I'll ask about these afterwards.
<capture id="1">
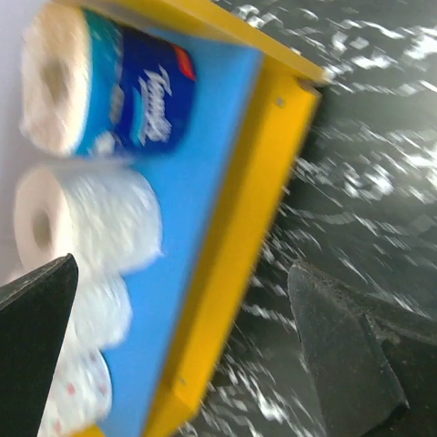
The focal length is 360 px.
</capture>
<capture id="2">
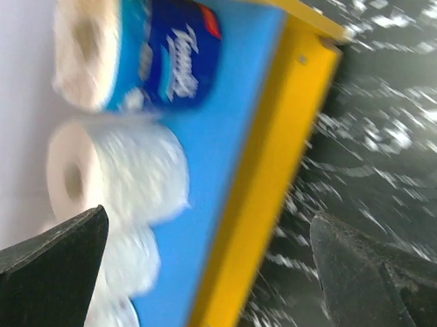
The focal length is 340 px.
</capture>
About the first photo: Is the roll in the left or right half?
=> left
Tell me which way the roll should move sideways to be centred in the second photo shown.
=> right
